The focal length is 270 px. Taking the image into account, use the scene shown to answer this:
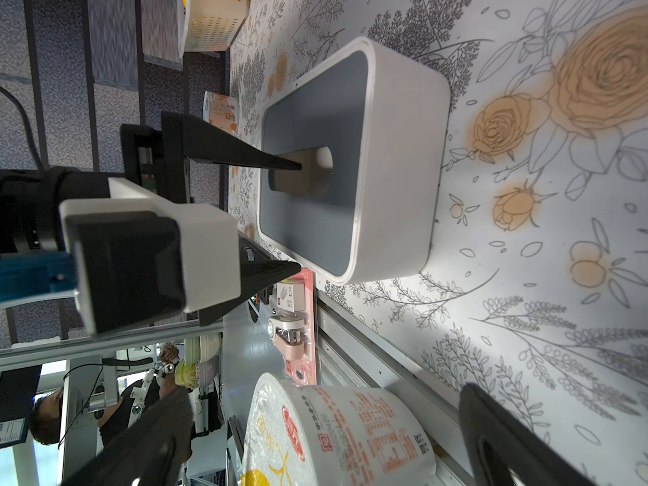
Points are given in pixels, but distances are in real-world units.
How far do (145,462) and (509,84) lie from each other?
19.9 cm

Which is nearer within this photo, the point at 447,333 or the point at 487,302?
the point at 487,302

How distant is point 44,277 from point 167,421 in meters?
0.052

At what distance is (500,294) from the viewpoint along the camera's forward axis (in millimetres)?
139

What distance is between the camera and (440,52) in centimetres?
16.6

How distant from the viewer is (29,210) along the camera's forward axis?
0.132 m

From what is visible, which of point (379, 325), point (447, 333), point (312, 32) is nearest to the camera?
point (447, 333)

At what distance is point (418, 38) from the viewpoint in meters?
0.179

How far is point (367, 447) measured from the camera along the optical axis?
146mm

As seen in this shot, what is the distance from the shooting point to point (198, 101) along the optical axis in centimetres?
68.5

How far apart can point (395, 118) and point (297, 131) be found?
0.084m

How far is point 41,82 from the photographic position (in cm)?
53.8

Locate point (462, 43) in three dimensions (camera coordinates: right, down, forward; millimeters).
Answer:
(78, -105, 154)

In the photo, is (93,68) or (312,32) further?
(93,68)

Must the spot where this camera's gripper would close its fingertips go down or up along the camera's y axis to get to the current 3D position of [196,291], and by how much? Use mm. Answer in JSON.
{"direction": "up", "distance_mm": 36}

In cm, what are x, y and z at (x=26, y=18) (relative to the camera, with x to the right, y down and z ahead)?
(-56.4, -39.6, 51.5)

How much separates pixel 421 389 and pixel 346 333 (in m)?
0.089

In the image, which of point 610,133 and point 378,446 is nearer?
point 610,133

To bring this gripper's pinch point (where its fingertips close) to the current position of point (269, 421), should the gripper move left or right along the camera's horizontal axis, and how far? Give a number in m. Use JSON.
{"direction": "left", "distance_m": 0.033}

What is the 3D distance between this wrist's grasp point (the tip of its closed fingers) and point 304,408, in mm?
59

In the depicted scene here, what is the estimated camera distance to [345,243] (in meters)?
0.151

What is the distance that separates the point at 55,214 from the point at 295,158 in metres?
0.140

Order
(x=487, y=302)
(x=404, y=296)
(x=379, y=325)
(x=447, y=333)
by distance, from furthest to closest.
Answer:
1. (x=379, y=325)
2. (x=404, y=296)
3. (x=447, y=333)
4. (x=487, y=302)

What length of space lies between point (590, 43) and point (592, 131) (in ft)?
0.106

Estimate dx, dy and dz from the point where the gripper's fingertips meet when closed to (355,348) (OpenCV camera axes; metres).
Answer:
(0.029, 0.040, 0.155)

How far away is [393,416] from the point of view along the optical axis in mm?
177

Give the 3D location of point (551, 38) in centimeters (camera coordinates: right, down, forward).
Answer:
(9.9, -8.3, 11.9)
